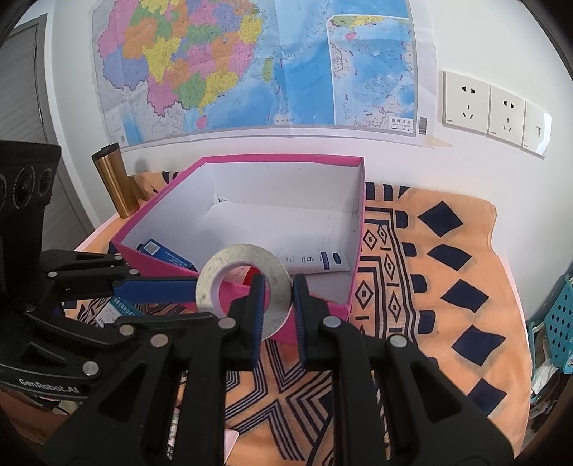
Q: How far off is the surface at (245,100) from whoever took this picture?
A: 19 cm
B: 35 cm
C: 66 cm
D: 10 cm
A: B
Q: Please report the distance between the lens and the surface at (418,119).
A: 25 cm
B: 41 cm
A: A
Q: Determine the distance from the orange patterned cloth at (448,280) to the gold flask at (116,179).
A: 70 cm
B: 35 cm
A: A
Q: From the camera, how far is the orange patterned cloth at (448,280)?
A: 23 cm
B: 43 cm
A: A
Q: Which object has the greater depth, the box at (339,310) or the gold flask at (116,179)?
A: the gold flask
B: the box
A: A
Q: What is the depth value of the surface at (234,217)?
A: 40 cm
B: 77 cm
C: 11 cm
D: 21 cm
A: A
Q: Judge whether the surface at (403,277) lies more than 15 cm away from the camera.
A: Yes
B: No
A: A
Q: Depth to the surface at (366,322), please.
A: 22 cm
B: 47 cm
C: 104 cm
A: A
